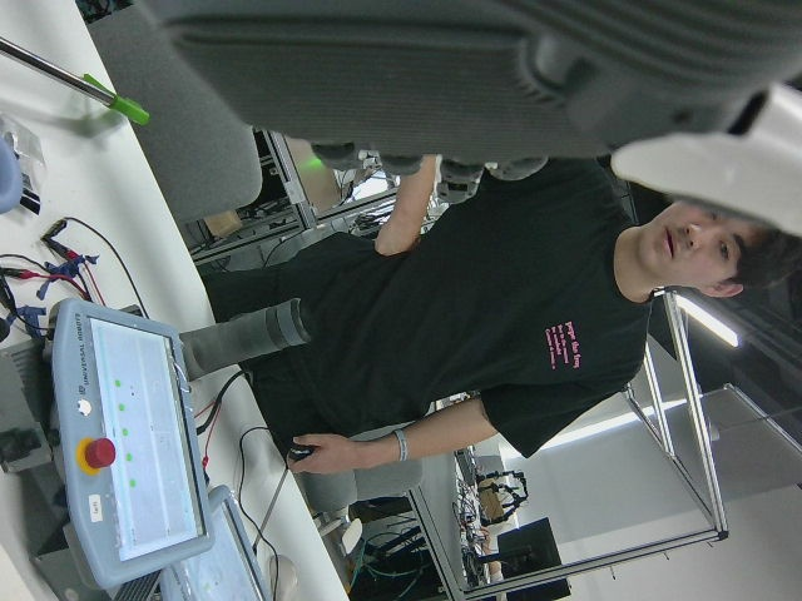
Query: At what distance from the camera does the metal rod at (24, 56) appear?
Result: Approximately 73.3 centimeters
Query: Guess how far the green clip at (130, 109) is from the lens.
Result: Approximately 95.2 centimeters
